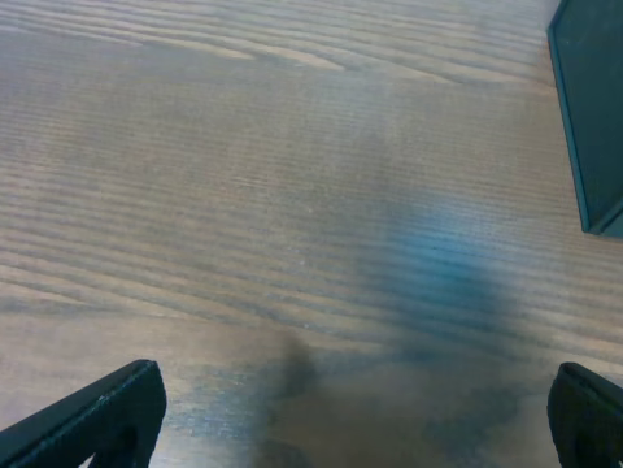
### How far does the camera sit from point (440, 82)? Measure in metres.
Approximately 0.273 m.

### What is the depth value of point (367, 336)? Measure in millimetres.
Approximately 189 mm.

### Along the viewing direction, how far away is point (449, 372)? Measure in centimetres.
Approximately 17.9 cm.

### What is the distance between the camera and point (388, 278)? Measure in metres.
Approximately 0.203 m.

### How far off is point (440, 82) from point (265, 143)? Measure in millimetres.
Approximately 124 mm.

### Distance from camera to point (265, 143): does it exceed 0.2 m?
Yes.

